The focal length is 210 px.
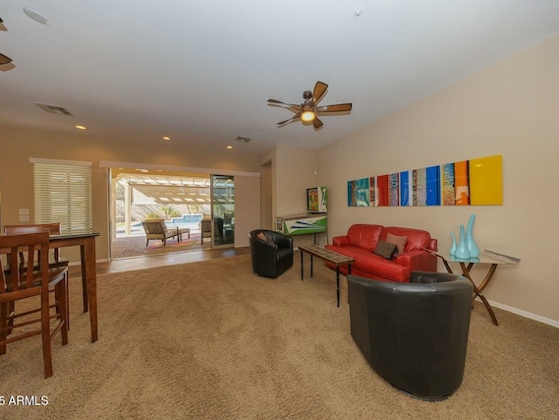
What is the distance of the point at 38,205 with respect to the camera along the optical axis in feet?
15.7

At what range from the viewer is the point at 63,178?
16.3 ft

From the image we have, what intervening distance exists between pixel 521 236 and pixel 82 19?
16.4 ft

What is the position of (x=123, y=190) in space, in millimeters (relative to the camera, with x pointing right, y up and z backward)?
(-8413, 1073, -11773)

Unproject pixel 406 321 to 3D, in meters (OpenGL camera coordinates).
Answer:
(0.81, -0.70, -1.25)

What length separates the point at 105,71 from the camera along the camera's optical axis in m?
2.72

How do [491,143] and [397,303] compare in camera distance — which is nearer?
[397,303]

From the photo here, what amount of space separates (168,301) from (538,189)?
4.59 meters

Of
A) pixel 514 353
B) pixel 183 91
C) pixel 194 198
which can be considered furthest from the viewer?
pixel 194 198

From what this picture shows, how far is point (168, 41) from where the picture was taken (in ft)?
7.27

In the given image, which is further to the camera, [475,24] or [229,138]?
[229,138]

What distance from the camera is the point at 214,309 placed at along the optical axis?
2.60m

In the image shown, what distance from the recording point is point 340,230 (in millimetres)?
5129

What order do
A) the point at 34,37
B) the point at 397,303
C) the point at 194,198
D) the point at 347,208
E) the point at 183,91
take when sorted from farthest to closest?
the point at 194,198 → the point at 347,208 → the point at 183,91 → the point at 34,37 → the point at 397,303

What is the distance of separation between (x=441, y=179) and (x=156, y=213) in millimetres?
14241

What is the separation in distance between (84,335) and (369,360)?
2651mm

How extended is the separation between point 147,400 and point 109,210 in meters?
5.12

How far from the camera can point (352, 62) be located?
7.96 feet

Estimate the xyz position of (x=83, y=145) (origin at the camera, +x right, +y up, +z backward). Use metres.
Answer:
(-4.54, 1.51, -5.10)

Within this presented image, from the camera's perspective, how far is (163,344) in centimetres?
195

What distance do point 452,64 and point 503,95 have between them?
2.31 ft

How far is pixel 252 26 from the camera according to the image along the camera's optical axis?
6.49 feet

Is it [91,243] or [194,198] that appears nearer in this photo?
[91,243]
